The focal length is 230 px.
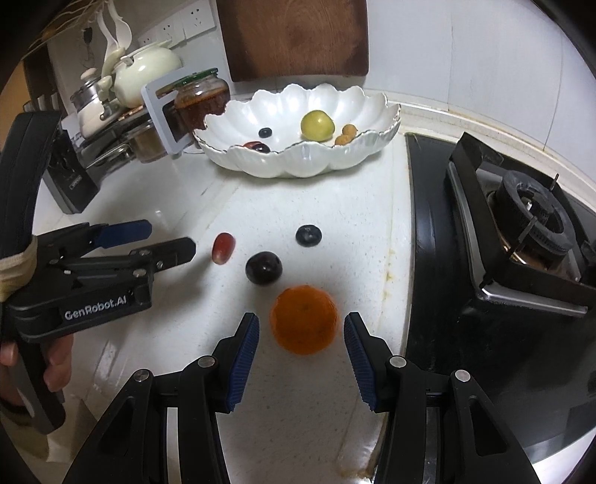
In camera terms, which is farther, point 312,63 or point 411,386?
point 312,63

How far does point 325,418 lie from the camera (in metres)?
0.120

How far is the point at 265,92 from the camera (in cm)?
34.1

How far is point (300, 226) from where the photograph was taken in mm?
219

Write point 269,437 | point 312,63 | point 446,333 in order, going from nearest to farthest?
point 269,437 → point 446,333 → point 312,63

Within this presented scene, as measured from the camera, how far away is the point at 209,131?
27.9 centimetres

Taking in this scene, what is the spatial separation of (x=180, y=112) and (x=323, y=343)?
41.2cm

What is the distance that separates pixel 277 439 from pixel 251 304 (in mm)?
105

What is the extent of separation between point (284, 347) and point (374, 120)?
1.079 ft

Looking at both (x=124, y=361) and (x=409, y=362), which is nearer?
(x=409, y=362)

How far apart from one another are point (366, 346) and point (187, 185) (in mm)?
323

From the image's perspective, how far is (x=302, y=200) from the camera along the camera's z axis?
0.792ft

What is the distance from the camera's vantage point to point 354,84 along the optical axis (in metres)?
0.329

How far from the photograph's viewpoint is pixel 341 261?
190 mm

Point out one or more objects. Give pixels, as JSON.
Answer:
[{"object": "stove", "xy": [522, 231]}]

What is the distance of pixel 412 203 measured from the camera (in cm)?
22.3

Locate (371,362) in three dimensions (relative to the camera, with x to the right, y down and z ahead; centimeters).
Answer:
(2.6, 4.0, 7.7)

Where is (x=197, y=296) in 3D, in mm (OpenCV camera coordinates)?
(-91, 36, 186)
